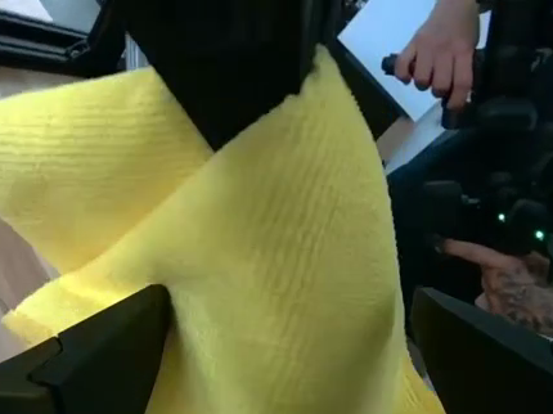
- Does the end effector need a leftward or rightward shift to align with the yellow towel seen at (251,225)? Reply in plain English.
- Relative to the end effector, the yellow towel seen at (251,225) falls on the left.
